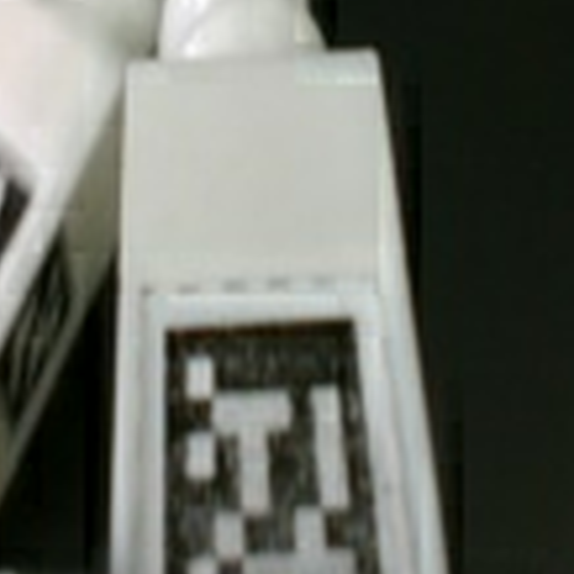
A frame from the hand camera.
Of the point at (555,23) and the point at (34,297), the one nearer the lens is the point at (34,297).
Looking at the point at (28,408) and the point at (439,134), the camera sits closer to the point at (28,408).
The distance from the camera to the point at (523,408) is 0.179 m.
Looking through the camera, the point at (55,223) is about 0.147 m away.
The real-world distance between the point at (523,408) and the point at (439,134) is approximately 0.040 m.
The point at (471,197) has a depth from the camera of 0.191 m.
